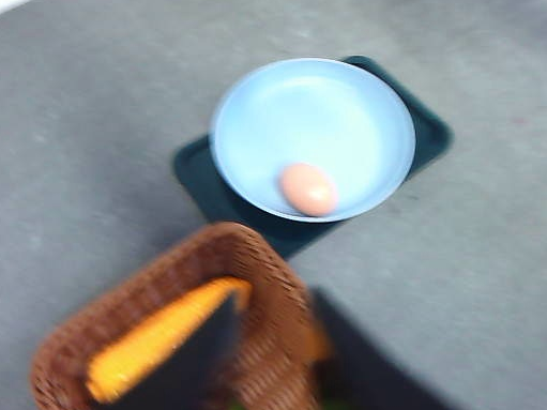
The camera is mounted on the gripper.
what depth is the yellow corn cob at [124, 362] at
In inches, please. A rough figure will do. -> 3 in.
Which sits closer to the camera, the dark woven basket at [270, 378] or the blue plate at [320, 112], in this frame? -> The dark woven basket.
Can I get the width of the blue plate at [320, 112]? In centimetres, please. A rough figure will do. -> 21 cm.
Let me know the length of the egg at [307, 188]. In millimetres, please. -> 63 mm.
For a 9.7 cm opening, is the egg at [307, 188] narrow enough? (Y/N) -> Y.
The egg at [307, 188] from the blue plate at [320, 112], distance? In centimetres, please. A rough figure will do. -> 12 cm.
